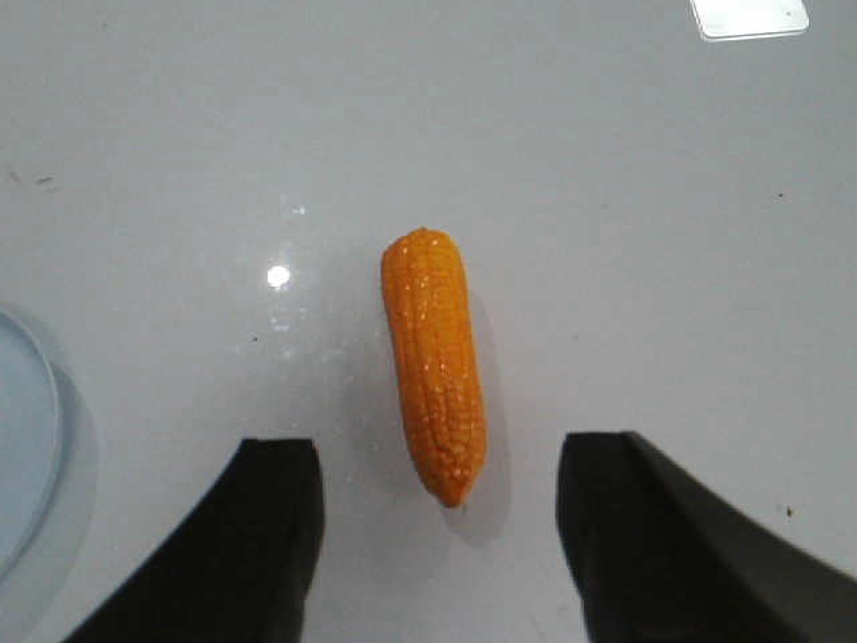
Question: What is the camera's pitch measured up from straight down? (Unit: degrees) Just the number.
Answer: 24

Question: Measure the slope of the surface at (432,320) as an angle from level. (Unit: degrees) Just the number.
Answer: 5

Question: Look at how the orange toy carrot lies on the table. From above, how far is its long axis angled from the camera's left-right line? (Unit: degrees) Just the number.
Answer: 80

